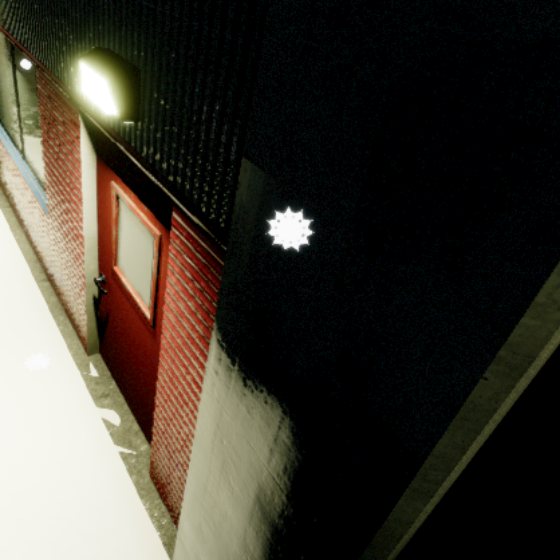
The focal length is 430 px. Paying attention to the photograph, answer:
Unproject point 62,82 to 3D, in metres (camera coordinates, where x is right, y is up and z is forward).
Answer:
(-1.68, 1.52, 3.27)

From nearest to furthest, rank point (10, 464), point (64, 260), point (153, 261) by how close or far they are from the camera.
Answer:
point (153, 261) → point (10, 464) → point (64, 260)

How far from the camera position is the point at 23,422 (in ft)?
11.7

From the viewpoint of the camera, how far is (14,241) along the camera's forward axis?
5541mm

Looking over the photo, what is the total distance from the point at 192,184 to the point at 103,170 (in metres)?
1.61

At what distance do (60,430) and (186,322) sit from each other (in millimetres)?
2030

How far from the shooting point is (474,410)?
907mm

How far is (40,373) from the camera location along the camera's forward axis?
3997 mm

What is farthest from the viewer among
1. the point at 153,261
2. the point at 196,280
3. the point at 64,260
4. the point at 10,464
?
the point at 64,260

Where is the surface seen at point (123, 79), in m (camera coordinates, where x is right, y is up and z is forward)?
(-0.81, 1.04, 2.19)

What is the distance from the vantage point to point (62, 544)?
293 cm

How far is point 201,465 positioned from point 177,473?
1.10 m

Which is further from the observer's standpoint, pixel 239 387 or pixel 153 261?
pixel 153 261

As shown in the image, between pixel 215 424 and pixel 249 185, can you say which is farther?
pixel 215 424

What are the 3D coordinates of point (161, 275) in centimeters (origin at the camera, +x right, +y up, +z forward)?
(-79, 4, 283)

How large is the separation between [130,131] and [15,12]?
2.72m

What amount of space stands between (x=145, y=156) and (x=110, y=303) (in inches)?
74.3

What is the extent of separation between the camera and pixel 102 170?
3306 mm

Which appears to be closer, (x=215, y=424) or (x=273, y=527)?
(x=273, y=527)

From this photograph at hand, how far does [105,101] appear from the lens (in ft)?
7.34

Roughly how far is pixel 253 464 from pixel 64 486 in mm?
2334

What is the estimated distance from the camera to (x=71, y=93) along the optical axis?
3.15 metres

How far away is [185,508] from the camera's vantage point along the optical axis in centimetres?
240
